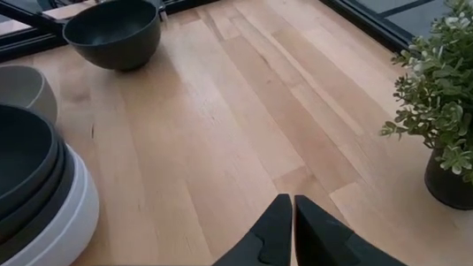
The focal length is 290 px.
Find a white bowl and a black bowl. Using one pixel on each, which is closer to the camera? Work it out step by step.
White bowl: at (59, 244), depth ≈ 24.0 cm
Black bowl: at (112, 32), depth ≈ 51.7 cm
Compare the depths: 24.0 < 51.7
Closer: white bowl
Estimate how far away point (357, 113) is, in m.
0.394
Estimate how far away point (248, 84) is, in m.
0.450
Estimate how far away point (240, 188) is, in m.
0.337
